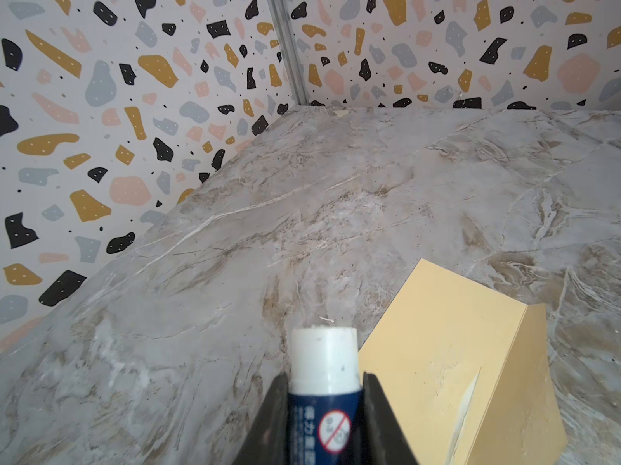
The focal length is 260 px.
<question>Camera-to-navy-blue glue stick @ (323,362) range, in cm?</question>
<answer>Roughly 7.6 centimeters.</answer>
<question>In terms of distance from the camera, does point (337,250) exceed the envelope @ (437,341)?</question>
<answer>Yes.</answer>
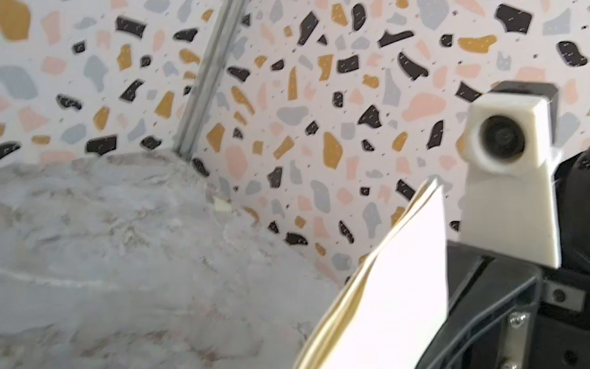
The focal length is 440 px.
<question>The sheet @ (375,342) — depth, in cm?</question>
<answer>Roughly 11.2 centimeters.</answer>
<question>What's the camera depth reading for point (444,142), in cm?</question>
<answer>Roughly 68.6 centimeters.</answer>
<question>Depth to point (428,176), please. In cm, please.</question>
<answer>Roughly 70.5 centimeters.</answer>
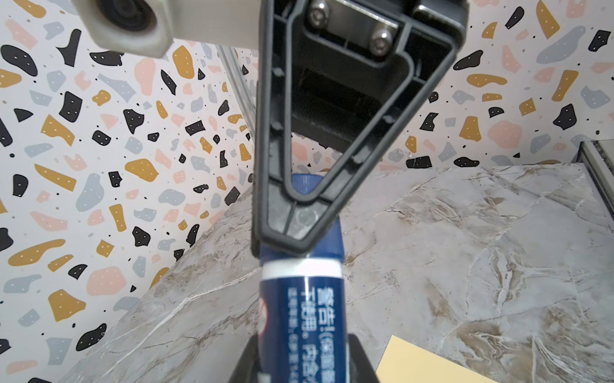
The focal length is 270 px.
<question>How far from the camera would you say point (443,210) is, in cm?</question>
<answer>Roughly 47.1 centimeters.</answer>
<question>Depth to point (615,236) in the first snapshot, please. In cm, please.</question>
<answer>Roughly 25.6 centimeters.</answer>
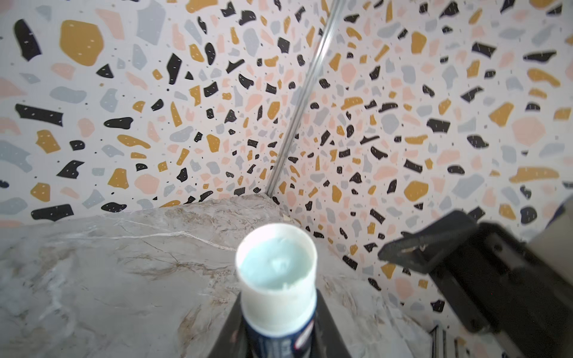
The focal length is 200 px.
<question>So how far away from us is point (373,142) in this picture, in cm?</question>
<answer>Roughly 67.7 centimeters.</answer>
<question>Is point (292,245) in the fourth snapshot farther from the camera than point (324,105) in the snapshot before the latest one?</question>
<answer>No.</answer>
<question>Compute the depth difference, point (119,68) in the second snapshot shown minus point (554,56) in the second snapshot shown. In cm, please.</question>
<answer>Roughly 13.6 centimeters.</answer>
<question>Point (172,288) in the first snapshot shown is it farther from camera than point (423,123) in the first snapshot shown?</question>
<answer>No.</answer>
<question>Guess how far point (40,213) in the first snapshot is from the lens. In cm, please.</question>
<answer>Roughly 41.1 centimeters.</answer>
